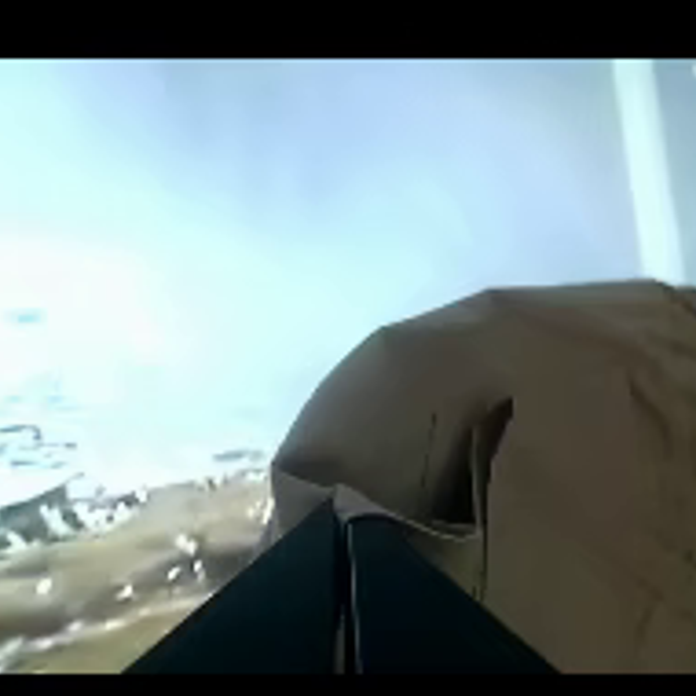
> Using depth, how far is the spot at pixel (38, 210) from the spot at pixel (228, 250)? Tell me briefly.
It comes to 3.0 inches.
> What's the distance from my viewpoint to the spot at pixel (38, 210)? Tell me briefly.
13.3 inches, roughly.
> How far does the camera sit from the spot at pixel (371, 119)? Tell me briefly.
The depth is 15.8 inches.
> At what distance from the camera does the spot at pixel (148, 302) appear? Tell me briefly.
The camera is 13.7 inches from the spot at pixel (148, 302).
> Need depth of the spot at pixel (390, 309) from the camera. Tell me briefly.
Its depth is about 15.2 inches.
